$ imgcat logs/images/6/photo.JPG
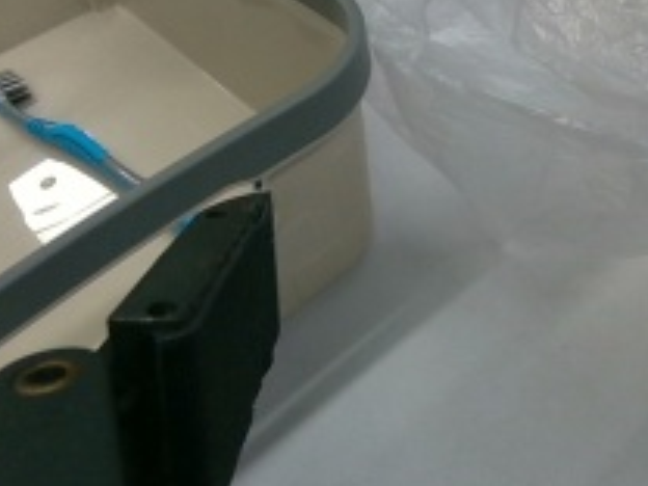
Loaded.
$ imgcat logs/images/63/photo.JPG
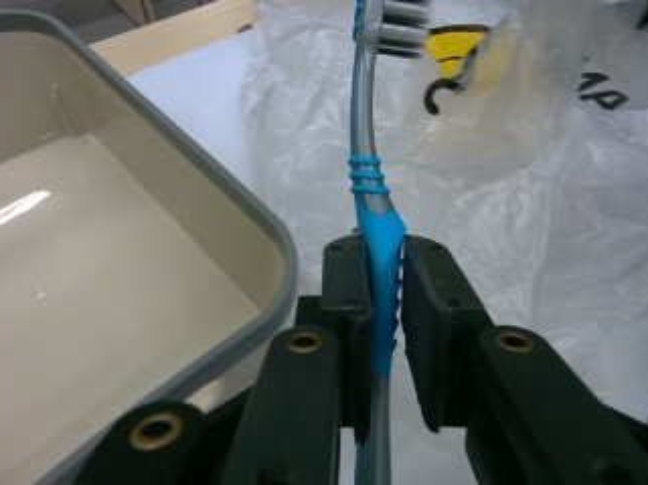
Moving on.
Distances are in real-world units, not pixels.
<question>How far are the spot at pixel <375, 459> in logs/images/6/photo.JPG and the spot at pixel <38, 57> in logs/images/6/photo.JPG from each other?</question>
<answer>approximately 27.8 centimetres</answer>
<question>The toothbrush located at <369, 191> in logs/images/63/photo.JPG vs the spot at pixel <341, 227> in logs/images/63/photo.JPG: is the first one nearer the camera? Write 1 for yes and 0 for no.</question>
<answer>1</answer>
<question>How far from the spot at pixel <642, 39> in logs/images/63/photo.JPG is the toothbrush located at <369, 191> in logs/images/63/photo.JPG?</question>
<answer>approximately 55.8 centimetres</answer>
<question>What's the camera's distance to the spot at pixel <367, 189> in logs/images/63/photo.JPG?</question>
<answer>approximately 9.0 centimetres</answer>
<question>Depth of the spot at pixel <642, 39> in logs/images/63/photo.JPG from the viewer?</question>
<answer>approximately 46.9 centimetres</answer>
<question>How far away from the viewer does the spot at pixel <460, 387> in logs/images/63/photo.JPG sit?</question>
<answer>approximately 7.2 centimetres</answer>
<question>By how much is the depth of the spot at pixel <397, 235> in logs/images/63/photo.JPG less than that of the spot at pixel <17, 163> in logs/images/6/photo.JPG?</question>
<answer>22.5 centimetres</answer>
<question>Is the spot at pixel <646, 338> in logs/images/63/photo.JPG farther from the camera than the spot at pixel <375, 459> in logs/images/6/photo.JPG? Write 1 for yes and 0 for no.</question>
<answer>1</answer>
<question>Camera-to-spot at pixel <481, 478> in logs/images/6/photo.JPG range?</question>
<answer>approximately 19.5 centimetres</answer>
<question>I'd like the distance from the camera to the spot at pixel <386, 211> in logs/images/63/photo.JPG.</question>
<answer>approximately 9.0 centimetres</answer>
